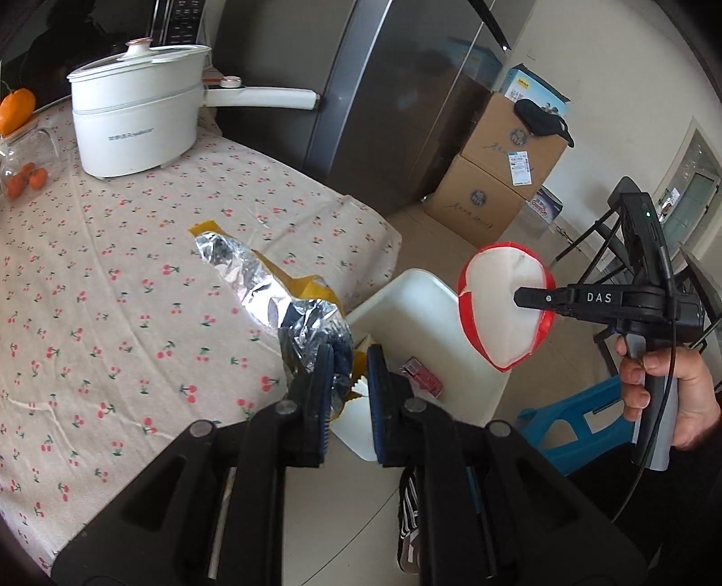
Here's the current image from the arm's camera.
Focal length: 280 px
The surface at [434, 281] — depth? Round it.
42 centimetres
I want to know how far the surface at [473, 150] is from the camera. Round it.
86 centimetres
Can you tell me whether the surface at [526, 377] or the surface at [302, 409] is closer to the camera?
the surface at [302, 409]
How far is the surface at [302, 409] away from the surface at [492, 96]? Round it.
107 centimetres
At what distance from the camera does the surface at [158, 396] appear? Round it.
16 centimetres
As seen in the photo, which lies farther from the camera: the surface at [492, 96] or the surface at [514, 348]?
the surface at [492, 96]
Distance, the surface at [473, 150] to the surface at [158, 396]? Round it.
109 centimetres
